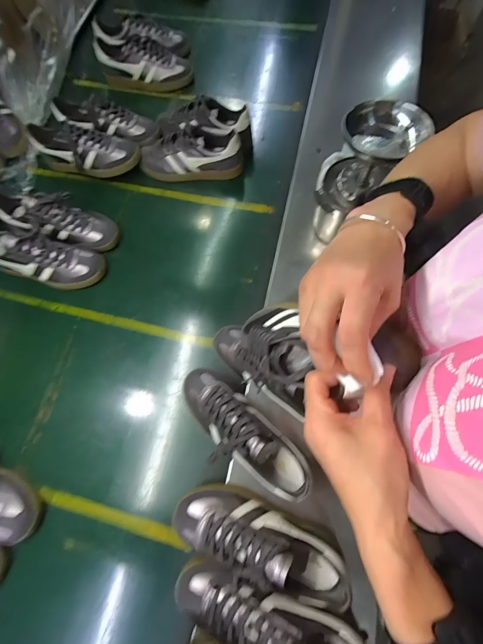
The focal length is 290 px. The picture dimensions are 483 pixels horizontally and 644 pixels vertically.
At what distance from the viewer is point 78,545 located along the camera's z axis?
52.0 cm

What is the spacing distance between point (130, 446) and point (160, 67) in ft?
3.450

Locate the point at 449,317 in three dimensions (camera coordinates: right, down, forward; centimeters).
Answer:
(16.3, -0.4, 22.7)

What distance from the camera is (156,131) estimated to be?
75.1 cm

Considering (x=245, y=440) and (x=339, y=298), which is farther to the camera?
(x=245, y=440)

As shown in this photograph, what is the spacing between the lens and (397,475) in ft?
0.666

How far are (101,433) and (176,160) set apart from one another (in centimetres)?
65.9

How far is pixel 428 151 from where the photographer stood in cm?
30.6

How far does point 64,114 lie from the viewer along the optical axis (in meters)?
0.760

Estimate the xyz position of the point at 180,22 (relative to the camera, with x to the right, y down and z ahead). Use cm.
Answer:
(-24.4, -119.9, 115.7)

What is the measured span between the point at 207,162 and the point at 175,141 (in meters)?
0.096

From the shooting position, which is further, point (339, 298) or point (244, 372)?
point (244, 372)

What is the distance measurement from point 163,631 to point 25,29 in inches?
55.88

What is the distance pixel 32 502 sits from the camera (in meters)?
0.530

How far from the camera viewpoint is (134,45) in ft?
2.644

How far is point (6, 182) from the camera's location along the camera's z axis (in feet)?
2.495

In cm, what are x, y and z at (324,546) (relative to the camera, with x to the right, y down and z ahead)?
(12.0, 32.3, 41.7)

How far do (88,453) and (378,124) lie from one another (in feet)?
2.568

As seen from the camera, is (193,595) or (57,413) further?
(57,413)

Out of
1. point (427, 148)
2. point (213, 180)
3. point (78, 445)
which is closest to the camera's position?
point (427, 148)

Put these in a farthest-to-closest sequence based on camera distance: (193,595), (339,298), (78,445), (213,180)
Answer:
(213,180), (78,445), (193,595), (339,298)

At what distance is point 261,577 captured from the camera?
37.8 cm

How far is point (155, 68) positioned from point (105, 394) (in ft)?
3.122
